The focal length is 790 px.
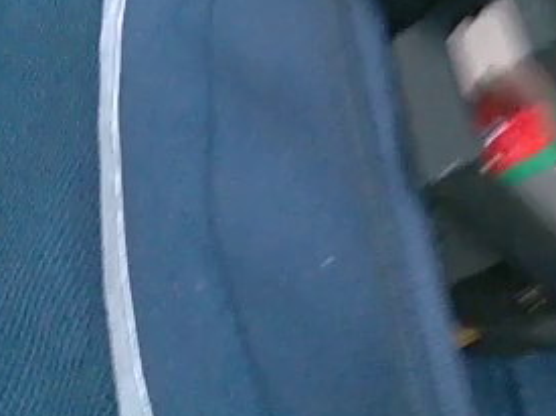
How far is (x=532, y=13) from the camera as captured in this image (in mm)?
88

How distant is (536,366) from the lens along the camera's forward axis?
0.502 feet

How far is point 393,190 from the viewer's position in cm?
10.5

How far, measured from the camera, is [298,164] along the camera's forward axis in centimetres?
11.7

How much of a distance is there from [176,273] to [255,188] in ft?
0.059

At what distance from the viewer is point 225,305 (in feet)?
0.395

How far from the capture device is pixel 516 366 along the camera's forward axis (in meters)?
0.152

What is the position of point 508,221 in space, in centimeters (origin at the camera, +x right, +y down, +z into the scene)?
(3.0, 0.2, 10.0)

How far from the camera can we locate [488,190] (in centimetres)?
9.5

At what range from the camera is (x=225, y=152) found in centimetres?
12.5

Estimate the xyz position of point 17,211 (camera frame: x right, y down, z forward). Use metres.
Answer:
(-0.050, 0.000, 0.155)

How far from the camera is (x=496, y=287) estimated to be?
117 mm

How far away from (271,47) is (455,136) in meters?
0.040

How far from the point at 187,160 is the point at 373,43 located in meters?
0.037

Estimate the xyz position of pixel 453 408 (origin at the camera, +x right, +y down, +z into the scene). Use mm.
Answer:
(23, 26, 101)
